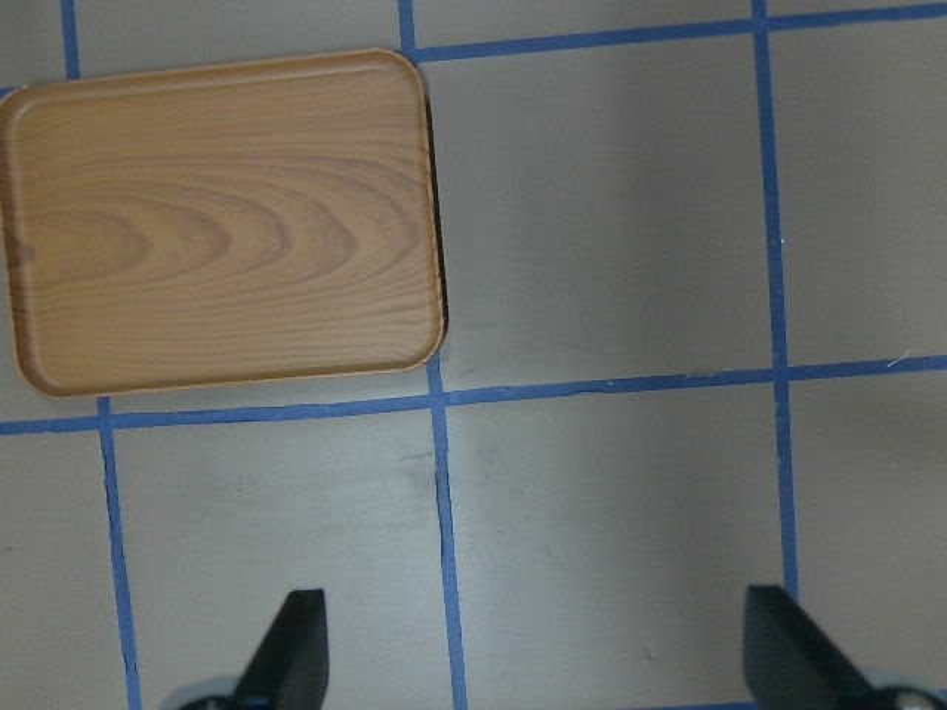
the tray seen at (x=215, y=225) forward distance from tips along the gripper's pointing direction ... 34.2 centimetres
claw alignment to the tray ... 20.0 centimetres left and 11.6 centimetres up
